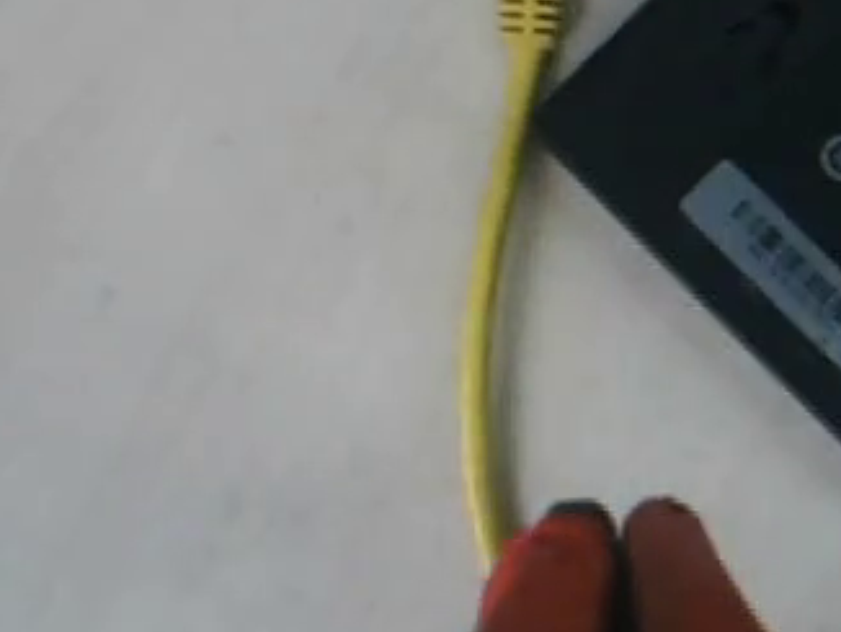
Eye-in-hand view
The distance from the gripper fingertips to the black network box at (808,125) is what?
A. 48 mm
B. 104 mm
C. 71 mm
C
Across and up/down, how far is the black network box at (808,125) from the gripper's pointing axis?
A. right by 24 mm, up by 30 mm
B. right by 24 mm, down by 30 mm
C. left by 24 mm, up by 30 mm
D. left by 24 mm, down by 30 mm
A
